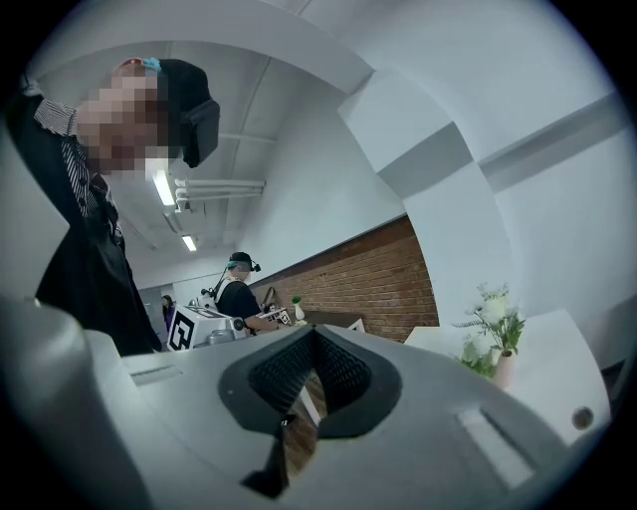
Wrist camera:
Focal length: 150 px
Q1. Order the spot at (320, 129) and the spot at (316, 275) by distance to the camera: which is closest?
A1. The spot at (320, 129).

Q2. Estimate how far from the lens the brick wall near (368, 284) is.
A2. 117 cm.

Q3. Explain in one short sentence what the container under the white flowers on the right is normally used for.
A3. It is used to hold and display flowers.

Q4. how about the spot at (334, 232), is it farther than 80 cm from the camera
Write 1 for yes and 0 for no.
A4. 1

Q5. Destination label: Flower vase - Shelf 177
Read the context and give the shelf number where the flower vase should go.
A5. Shelf 177

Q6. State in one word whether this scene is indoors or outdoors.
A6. Indoors

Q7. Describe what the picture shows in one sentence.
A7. A fisheye view past dark gripper jaws shows two people wearing headgear in a white room with a brick wall section, and a vase of white flowers on a white table to the right.

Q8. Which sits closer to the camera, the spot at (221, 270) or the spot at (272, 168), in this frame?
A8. The spot at (272, 168).

